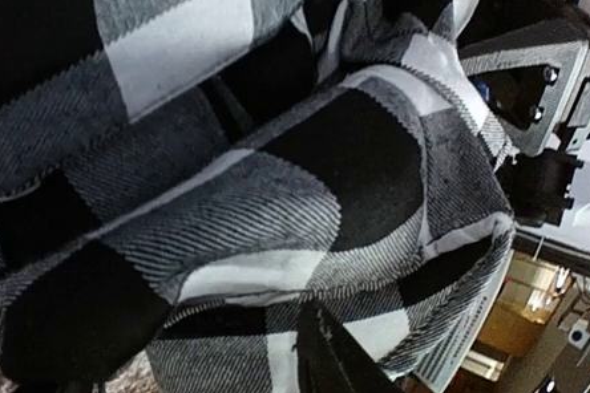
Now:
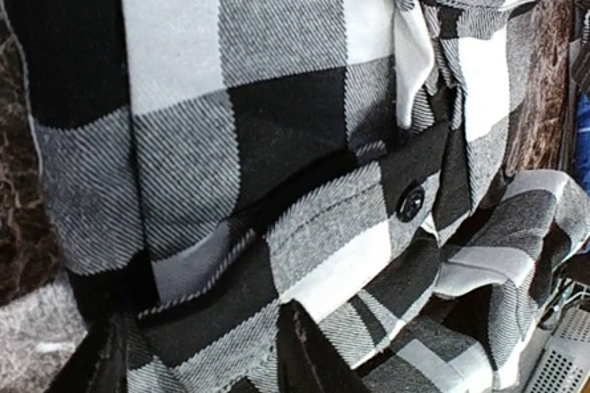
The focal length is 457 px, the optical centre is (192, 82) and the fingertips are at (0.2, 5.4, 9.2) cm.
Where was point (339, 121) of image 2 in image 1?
out of view
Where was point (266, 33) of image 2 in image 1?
out of view
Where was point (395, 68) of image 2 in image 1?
out of view
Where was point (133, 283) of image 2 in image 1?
out of view
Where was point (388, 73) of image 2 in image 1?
out of view
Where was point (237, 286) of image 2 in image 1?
[43, 5]
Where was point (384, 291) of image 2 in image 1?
[243, 91]
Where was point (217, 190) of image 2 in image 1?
out of view
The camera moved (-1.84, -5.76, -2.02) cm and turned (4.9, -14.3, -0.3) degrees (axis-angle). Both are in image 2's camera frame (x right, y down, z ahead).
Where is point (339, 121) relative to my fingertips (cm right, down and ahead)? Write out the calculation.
Same point in image 1: out of view, so can't triangulate
Depth ~ 12.0 cm
Right of the camera ~ 4.0 cm
Down from the camera ~ 1.1 cm
From the fingertips = (right, down, depth) - fingertips = (4.0, 1.1, 12.0) - (0.2, 5.4, 9.2) = (3.8, -4.3, 2.8) cm
Between the fingers? no
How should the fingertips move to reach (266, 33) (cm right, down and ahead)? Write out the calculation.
Same point in image 1: out of view, so can't triangulate
Depth ~ 10.6 cm
Right of the camera = (x - centre x) * depth / focal length = (266 - 192) * 10.6 / 457 = 1.7 cm
Down from the camera = (y - centre y) * depth / focal length = (33 - 82) * 10.6 / 457 = -1.1 cm
From the fingertips = (right, down, depth) - fingertips = (1.7, -1.1, 10.6) - (0.2, 5.4, 9.2) = (1.5, -6.5, 1.4) cm
Between the fingers? no
